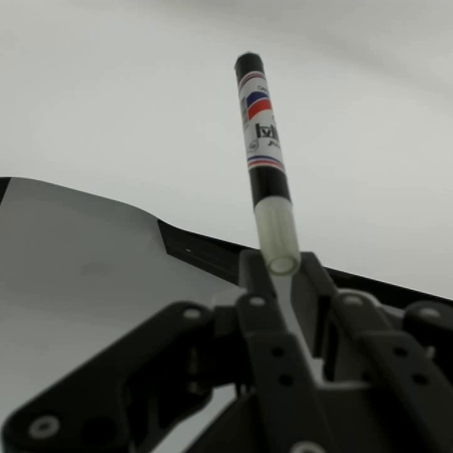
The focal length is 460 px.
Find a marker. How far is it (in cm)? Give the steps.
Pixel: (263, 153)
Edges: (248, 167), (283, 161)
Size in the image = √((283 - 248)² + (167 - 161)²) = 36 px
Physical size ≈ 1.4 cm
Distance from the camera = focal length × physical size / size in the image = 460 × 1.4 / 36 = 17.9 cm
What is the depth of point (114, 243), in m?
0.918
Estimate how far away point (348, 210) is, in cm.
52.1
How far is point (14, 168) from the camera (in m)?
0.537
